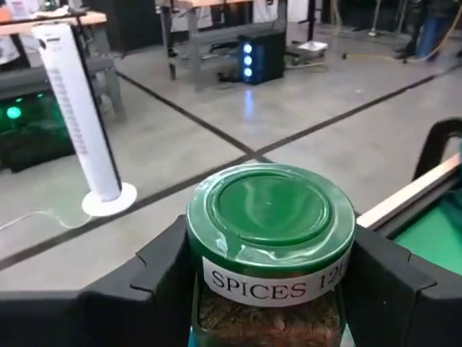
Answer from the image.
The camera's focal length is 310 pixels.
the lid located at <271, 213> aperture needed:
4.3 centimeters
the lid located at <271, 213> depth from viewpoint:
8.2 centimeters
